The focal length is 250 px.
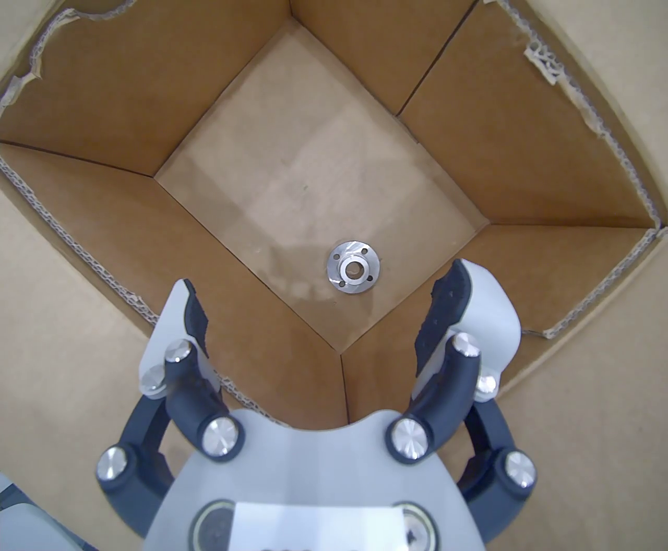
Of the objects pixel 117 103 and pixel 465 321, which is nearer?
pixel 465 321

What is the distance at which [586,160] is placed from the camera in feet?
0.398

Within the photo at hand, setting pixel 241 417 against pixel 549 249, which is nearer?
pixel 241 417

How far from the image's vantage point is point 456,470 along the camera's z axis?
0.387ft

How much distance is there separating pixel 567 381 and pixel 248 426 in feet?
0.490

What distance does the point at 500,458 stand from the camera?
6.5 cm

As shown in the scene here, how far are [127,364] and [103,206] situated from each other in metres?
0.113

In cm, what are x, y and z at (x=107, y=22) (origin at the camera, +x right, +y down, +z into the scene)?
(-12.2, -14.0, 12.2)

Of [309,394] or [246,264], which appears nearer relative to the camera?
[309,394]

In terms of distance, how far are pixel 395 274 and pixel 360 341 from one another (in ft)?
0.280

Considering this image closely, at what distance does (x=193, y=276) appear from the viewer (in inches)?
7.44

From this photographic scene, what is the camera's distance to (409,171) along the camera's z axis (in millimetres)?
251

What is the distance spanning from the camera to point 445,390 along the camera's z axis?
66 millimetres

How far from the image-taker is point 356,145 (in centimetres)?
24.8

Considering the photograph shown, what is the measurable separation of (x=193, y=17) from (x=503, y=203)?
0.281 meters

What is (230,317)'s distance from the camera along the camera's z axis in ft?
0.613

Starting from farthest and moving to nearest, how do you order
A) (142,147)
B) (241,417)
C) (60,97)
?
(142,147)
(60,97)
(241,417)

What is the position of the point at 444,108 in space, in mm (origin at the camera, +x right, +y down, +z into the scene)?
(90, -120, 177)

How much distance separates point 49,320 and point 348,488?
0.522 feet

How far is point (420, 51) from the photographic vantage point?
5.93 inches

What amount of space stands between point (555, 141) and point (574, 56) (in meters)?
0.046

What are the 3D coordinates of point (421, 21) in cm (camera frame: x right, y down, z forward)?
(5.6, -14.3, 13.2)

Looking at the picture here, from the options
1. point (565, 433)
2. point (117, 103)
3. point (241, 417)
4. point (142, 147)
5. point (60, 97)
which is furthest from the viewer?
point (142, 147)
